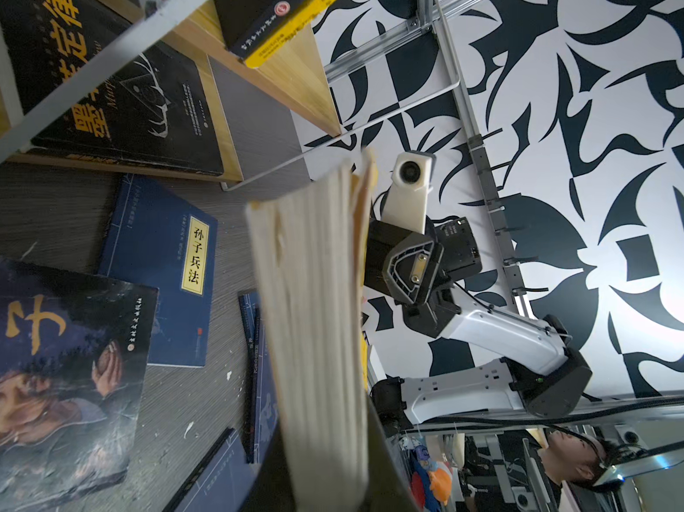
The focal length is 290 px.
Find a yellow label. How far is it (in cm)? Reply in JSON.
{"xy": [199, 228], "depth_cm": 38.3}
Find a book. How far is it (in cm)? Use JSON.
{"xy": [22, 342], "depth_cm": 19.2}
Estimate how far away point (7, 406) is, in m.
0.182
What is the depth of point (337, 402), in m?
0.059
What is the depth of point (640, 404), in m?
0.678
